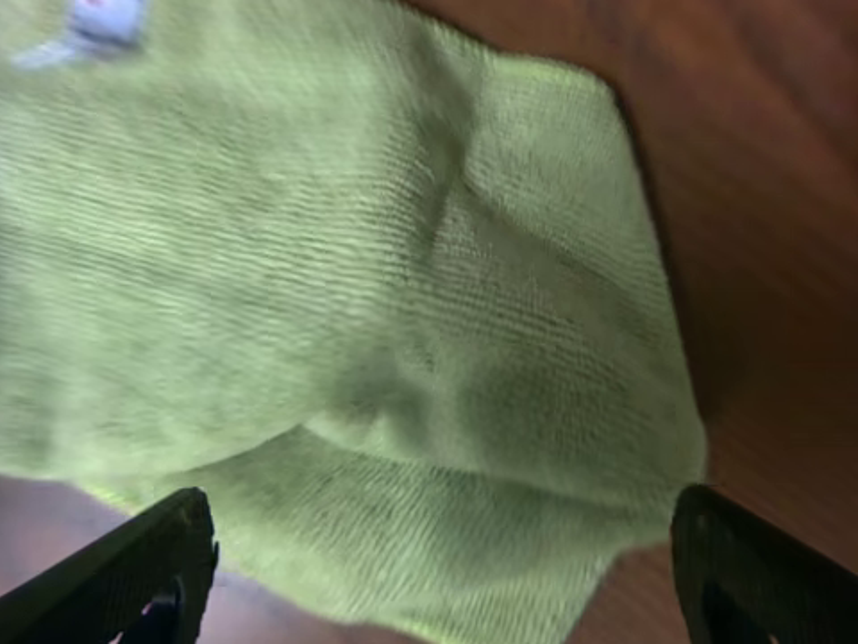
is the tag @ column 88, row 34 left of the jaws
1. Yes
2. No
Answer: 1. Yes
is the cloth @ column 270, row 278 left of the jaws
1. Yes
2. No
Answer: 1. Yes
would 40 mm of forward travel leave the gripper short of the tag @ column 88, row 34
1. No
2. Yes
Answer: 2. Yes
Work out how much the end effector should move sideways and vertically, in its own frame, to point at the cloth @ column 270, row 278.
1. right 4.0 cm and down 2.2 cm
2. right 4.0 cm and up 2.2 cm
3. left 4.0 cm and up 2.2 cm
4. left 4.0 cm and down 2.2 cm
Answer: 3. left 4.0 cm and up 2.2 cm
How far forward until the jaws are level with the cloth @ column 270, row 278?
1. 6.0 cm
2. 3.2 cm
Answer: 1. 6.0 cm
